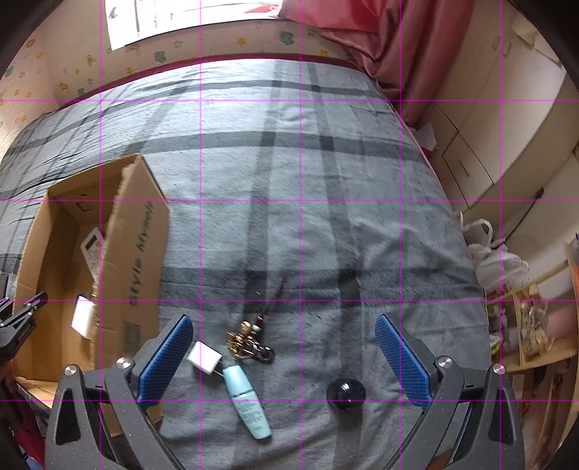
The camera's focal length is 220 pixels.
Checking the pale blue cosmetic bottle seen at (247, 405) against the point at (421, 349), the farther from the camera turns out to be the pale blue cosmetic bottle seen at (247, 405).
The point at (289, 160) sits 37.2 centimeters from the camera.
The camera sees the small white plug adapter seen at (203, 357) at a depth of 20.7 centimeters.
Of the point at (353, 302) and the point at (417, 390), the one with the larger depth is the point at (353, 302).
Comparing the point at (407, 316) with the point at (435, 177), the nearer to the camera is the point at (407, 316).
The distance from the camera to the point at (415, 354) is 7.1 centimeters.
